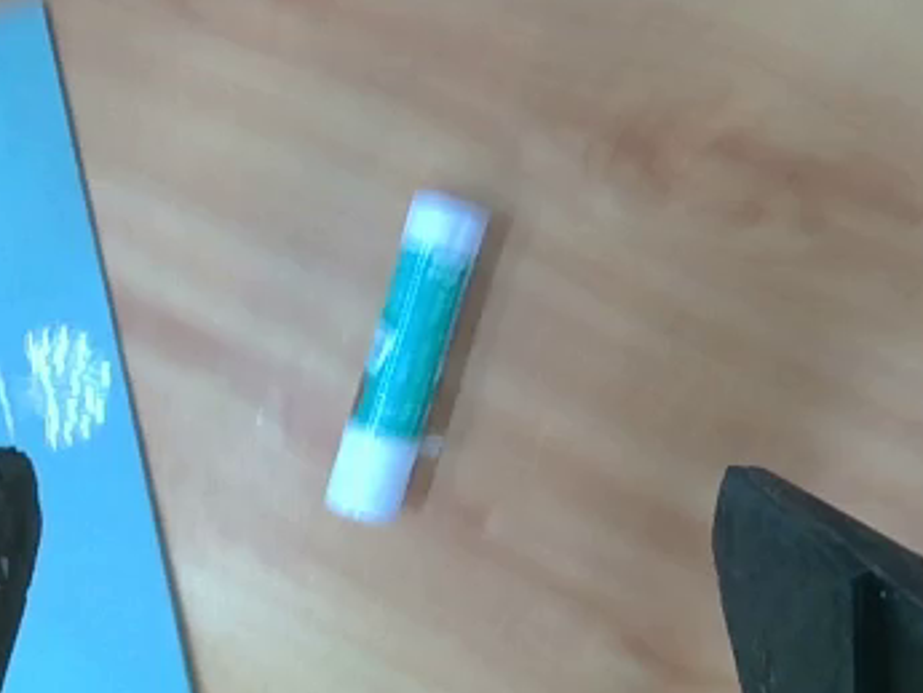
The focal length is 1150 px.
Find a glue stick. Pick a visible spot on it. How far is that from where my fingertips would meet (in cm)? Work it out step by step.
Where the fingertips would meet: pixel (370, 483), depth ≈ 14.9 cm
Glue stick: pixel (383, 429), depth ≈ 29.6 cm
Forward = object depth − fingertip depth = 29.6 − 14.9 = 14.7 cm
Right of the fingertips ≈ -0.2 cm
Down from the fingertips ≈ 0.4 cm
Straight-line distance = √(forward² + right² + down²) = √(14.7² + (-0.2)² + 0.4²) = 14.7 cm
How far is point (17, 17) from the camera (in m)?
0.335
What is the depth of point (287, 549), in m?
0.318
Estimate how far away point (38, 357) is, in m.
0.334
